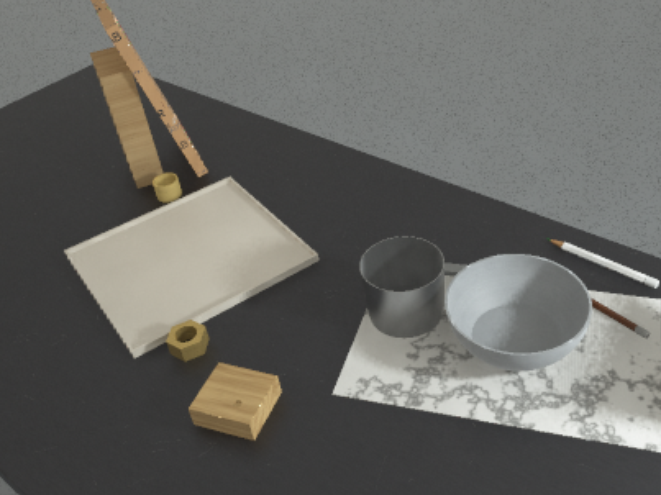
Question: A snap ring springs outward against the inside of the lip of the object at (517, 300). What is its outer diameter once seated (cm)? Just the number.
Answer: 14

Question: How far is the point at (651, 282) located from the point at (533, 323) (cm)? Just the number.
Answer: 15

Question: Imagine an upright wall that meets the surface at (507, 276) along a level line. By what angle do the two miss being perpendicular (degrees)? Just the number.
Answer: 65

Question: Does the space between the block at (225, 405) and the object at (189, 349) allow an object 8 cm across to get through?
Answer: No.

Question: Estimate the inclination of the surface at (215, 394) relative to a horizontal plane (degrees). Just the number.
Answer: 0

